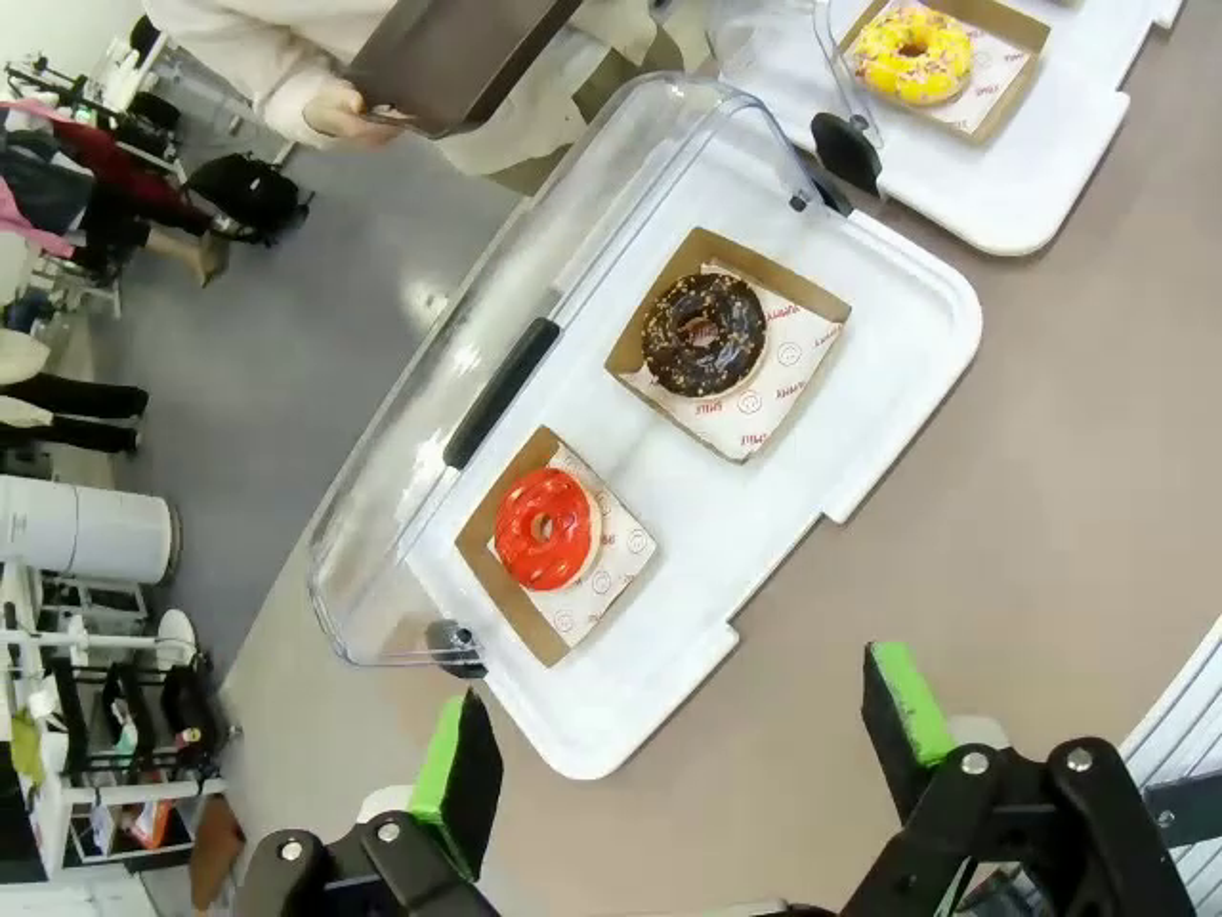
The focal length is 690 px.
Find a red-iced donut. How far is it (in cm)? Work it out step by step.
Pixel: (548, 524)
Edges: (506, 570), (585, 491)
Size in the image = √((585 - 506)² + (570 - 491)²) = 112 px
Real size ≈ 8.8 cm
Distance = focal length × real size / size in the image = 690 × 8.8 / 112 = 54.2 cm
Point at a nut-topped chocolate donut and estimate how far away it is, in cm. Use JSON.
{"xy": [707, 325], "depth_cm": 47.9}
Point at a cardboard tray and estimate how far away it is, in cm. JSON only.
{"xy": [701, 247], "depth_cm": 49.5}
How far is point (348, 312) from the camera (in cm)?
215.4
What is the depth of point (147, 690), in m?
2.127
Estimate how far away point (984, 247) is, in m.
0.391
